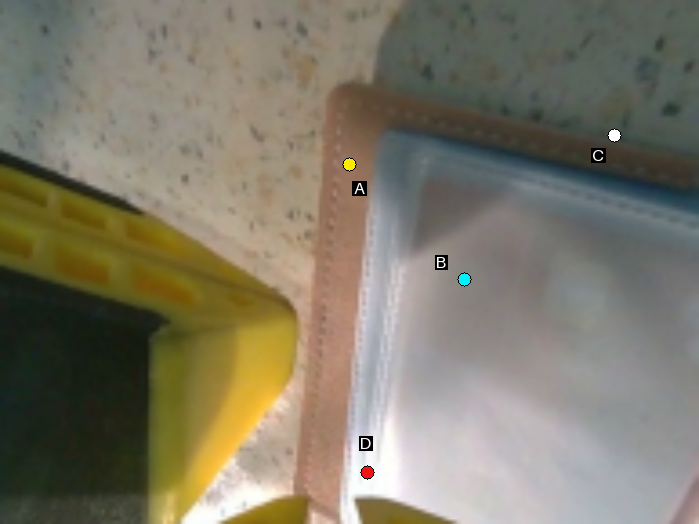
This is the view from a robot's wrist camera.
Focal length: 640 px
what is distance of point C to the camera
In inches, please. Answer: 3.8
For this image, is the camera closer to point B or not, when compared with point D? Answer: Yes.
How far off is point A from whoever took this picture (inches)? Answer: 4.8
